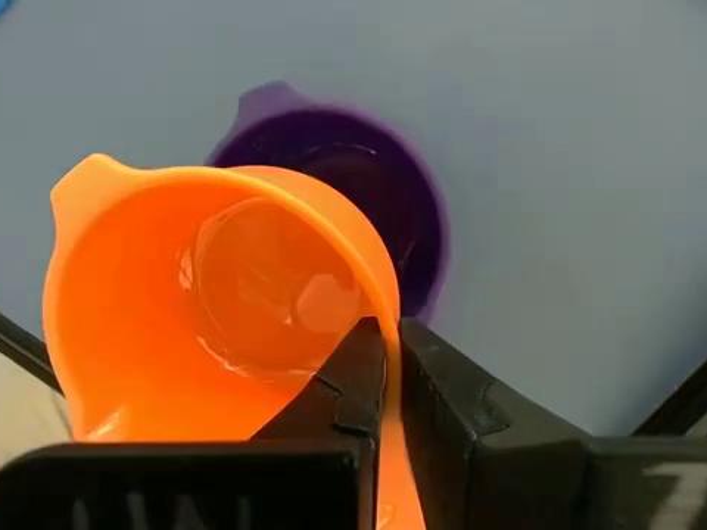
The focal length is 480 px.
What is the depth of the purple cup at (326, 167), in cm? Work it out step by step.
Physical size ≈ 11.7 cm
Edge pixels: (240, 100), (445, 261)
Apparent size = √((445 - 240)² + (261 - 100)²) = 261 px
Depth = focal length · physical size / apparent size = 480 · 11.7 / 261 = 21.5 cm
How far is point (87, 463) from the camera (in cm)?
3.4
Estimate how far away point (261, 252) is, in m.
0.131
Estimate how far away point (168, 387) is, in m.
0.127
